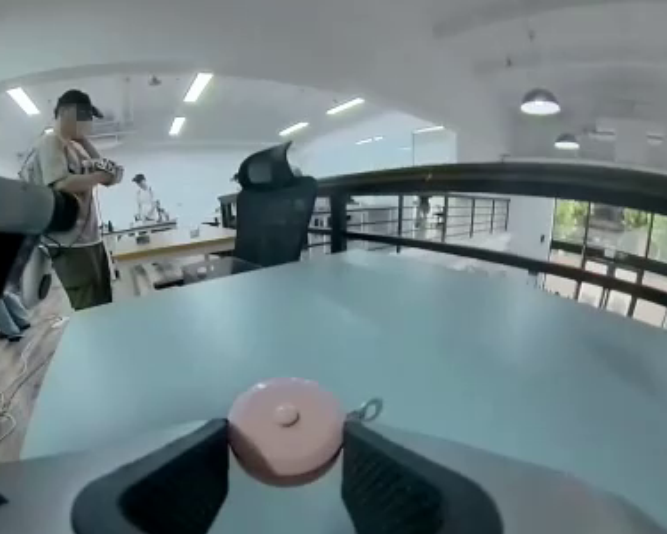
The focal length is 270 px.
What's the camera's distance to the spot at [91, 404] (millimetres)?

187 millimetres

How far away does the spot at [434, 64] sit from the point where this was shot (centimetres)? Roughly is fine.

342 centimetres

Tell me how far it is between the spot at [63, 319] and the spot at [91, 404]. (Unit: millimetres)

2991 millimetres

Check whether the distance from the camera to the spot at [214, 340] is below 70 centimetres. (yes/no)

Yes

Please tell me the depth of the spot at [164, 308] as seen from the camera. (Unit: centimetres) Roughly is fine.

42 centimetres

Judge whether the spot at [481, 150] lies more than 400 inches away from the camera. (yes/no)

No

